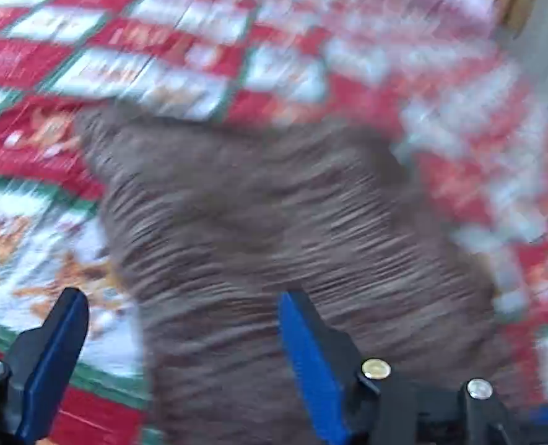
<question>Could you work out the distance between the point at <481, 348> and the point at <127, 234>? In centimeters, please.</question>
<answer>19.5 cm</answer>
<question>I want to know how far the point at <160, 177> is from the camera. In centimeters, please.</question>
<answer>14.6 cm</answer>
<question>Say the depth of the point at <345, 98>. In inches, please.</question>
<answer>14.7 in</answer>
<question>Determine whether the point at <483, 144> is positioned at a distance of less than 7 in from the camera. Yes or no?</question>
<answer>No</answer>
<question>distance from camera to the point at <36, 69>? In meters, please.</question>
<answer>0.246 m</answer>
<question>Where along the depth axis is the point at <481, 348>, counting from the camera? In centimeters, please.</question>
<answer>18.6 cm</answer>
